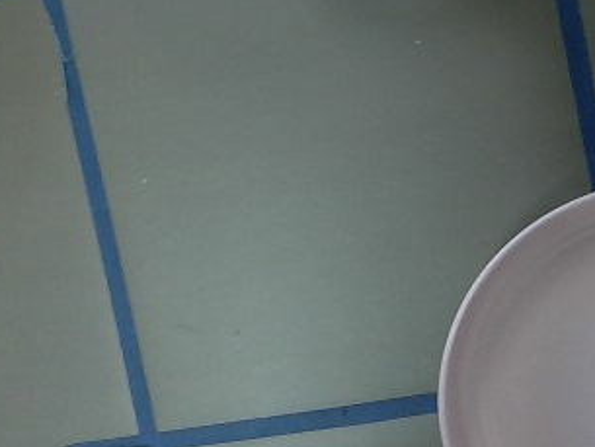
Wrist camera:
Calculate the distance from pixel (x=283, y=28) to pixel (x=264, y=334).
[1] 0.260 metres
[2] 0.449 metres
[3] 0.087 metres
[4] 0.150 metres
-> [4]
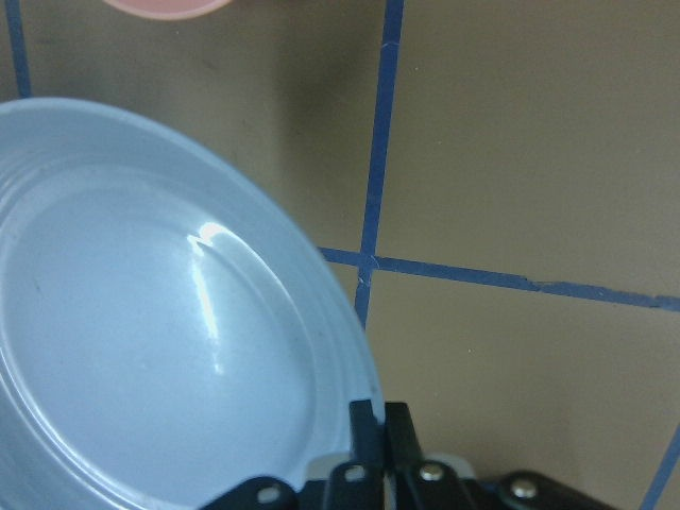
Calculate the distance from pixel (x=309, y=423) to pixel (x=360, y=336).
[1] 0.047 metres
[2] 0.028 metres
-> [1]
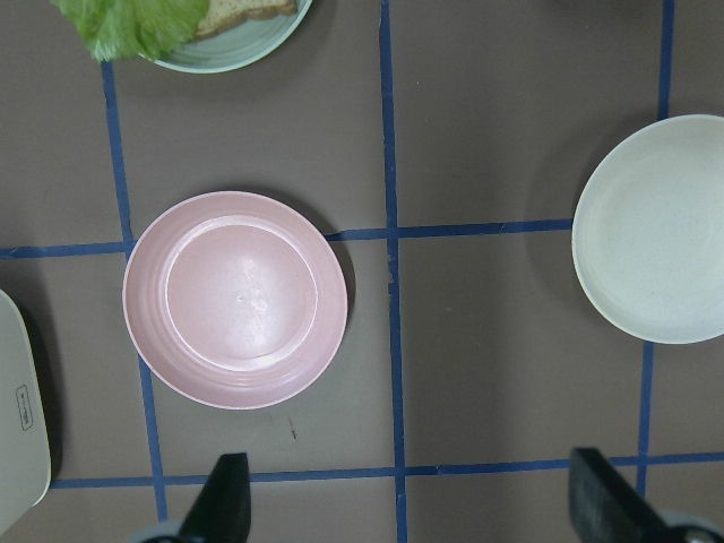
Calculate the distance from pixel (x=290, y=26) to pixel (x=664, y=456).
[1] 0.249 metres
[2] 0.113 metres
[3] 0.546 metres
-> [3]
